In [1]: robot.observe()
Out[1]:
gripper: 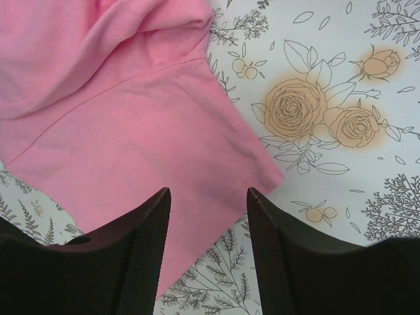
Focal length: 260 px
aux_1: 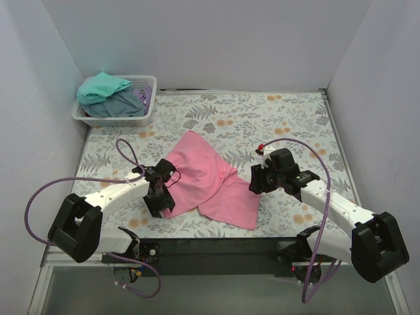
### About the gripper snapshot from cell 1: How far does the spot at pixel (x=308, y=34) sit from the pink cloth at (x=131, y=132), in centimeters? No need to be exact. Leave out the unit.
15

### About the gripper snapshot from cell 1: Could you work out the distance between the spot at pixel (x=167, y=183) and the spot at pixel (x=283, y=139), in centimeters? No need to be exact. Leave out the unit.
10

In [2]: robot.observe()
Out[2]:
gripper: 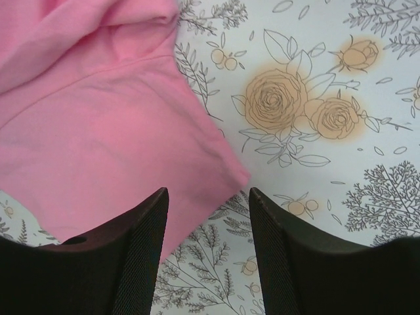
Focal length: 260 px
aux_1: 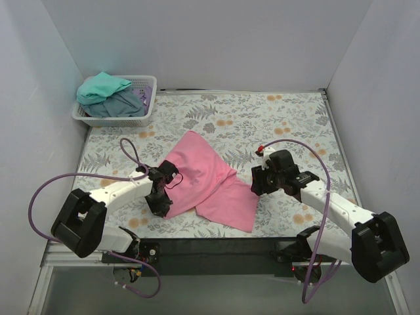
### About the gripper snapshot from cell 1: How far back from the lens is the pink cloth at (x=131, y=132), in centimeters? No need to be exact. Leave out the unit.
21

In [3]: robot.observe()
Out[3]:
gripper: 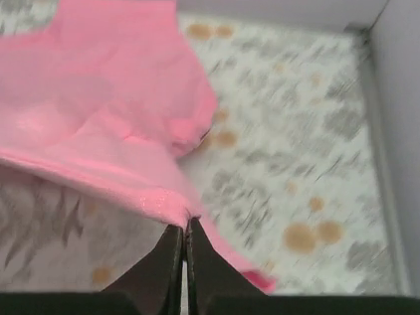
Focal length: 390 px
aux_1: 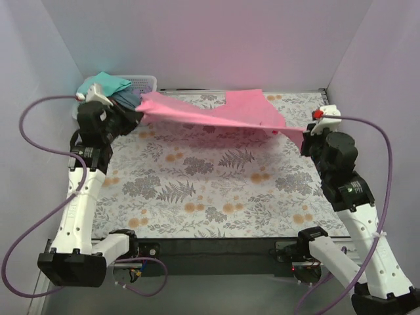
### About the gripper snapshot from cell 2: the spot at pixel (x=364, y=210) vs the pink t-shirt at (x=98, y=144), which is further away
pink t-shirt at (x=98, y=144)

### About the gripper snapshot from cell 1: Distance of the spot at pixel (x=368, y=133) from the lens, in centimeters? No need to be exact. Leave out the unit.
16

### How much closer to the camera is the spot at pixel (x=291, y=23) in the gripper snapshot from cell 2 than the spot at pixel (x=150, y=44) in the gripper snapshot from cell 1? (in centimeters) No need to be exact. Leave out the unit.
3

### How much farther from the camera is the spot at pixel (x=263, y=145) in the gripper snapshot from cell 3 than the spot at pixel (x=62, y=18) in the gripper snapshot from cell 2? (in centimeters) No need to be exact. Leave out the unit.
39

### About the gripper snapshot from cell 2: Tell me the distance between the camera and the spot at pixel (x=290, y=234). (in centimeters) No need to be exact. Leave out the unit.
8

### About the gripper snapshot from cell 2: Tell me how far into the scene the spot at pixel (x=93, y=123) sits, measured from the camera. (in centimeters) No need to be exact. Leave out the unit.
20

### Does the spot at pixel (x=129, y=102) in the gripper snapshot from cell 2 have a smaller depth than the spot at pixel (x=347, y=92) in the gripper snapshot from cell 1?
no

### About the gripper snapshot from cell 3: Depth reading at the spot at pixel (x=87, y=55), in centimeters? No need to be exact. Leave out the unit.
55

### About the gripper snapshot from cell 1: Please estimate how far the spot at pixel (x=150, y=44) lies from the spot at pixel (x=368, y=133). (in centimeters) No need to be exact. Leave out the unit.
17

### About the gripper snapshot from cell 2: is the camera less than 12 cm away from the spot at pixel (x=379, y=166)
no

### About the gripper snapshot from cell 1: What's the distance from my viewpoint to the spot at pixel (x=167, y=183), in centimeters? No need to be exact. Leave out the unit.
21

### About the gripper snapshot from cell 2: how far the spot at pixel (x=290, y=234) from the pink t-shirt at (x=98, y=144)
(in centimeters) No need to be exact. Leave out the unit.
18

